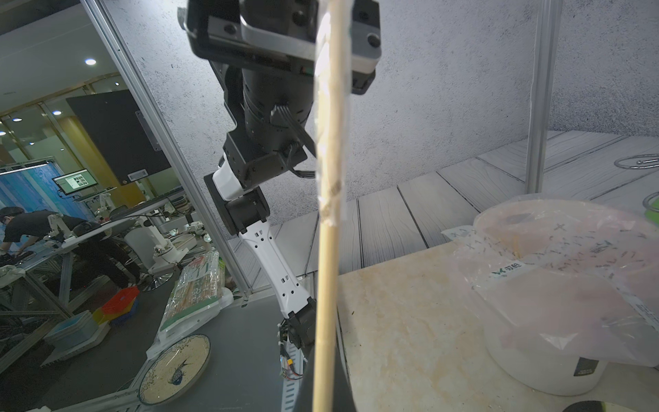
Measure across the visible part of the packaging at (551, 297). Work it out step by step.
Physical size ≈ 22.2 cm
Opposite edges: (544, 351), (564, 200)
Size in pixels = √((564 - 544)² + (351 - 200)²) = 152 px
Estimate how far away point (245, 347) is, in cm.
60.2
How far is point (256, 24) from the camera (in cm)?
10.8
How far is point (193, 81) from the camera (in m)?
0.554
